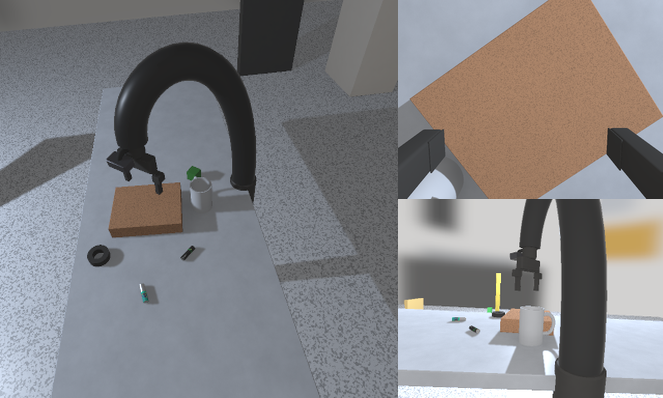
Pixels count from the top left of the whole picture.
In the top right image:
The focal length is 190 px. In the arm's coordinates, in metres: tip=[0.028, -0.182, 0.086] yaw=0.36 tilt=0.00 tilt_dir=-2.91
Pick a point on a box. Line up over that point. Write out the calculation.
Box: at (538, 99)
Where the gripper would land: (526, 104)
Offset right in the picture ≈ 0.013 m
Offset up in the picture ≈ 0.005 m
Picture right, in the arm's axes = (cos(yaw), sin(yaw)) = (cos(0.36), sin(0.36)) = (0.936, 0.352)
Picture up, in the arm's axes = (-sin(yaw), cos(yaw)) = (-0.352, 0.936)
Move = offset right × picture right + offset up × picture up = 0.013 × (0.936, 0.352) + 0.005 × (-0.352, 0.936) = (0.010, 0.009) m
New position = tip + move = (0.028, -0.182) + (0.010, 0.009) = (0.038, -0.173) m
Distance to move = √(0.010² + 0.009²) = 0.013 m
Lined up before the move (within 0.02 m)? 0.013 < 0.02, so yes
